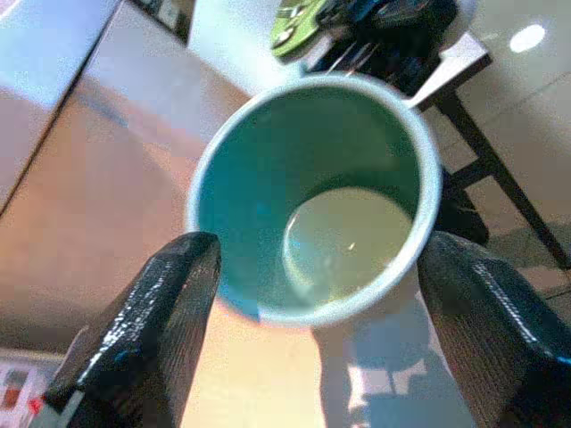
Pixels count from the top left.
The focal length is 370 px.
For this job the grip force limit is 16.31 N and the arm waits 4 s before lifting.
Query: Is pixel (x=417, y=238) out past 4.1 cm from the camera? Answer yes or no.
Result: Yes
Query: Any idea how far pixel (x=302, y=148) is from the mug at pixel (x=312, y=197)? A rough figure will do.
Result: 3 cm
Query: Would you say pixel (x=21, y=178) lies more than 40 cm from where the camera is? Answer yes or no.
Result: No
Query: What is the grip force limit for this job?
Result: The grip force limit is 16.31 N.
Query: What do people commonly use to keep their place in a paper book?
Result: a bookmark
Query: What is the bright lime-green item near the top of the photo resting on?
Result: a white tabletop
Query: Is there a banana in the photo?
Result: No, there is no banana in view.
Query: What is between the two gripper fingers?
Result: a green cup with a pale rim
